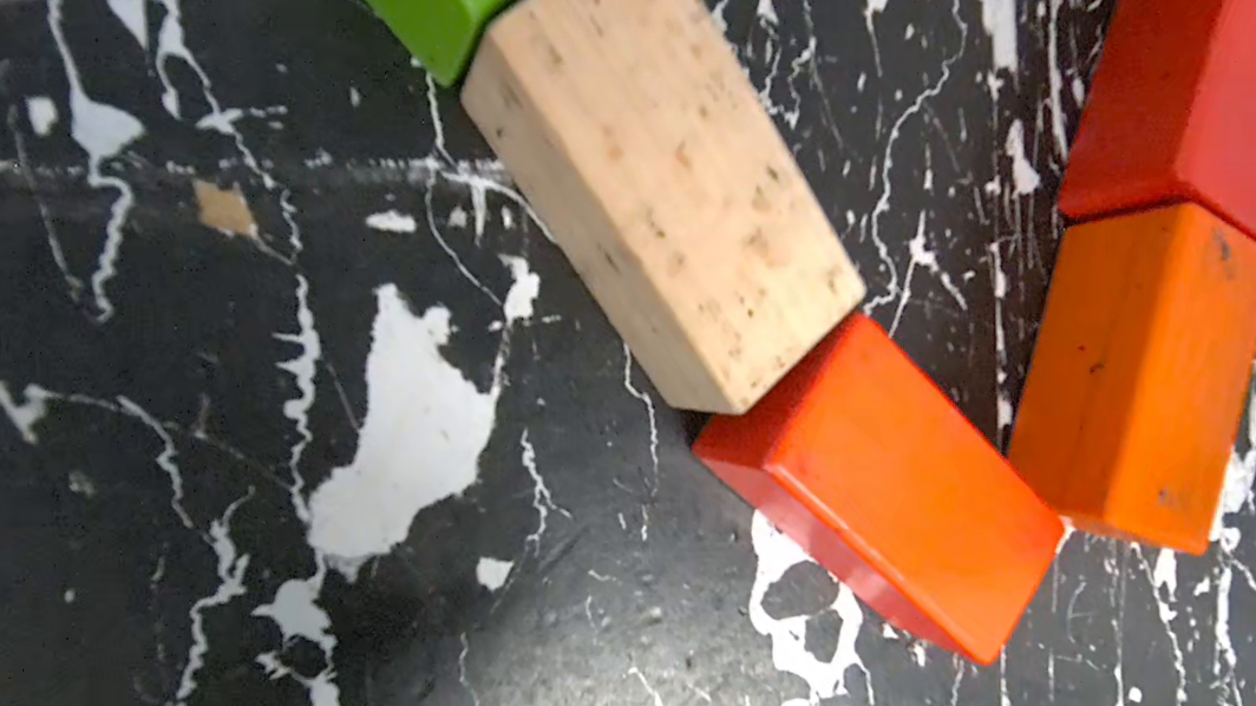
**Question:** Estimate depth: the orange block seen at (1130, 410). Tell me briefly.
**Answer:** Close to 14.5 cm.

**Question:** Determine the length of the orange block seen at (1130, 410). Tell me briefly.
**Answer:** Looks like 5.9 cm.

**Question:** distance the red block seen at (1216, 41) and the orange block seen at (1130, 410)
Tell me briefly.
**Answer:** Close to 6.6 cm.

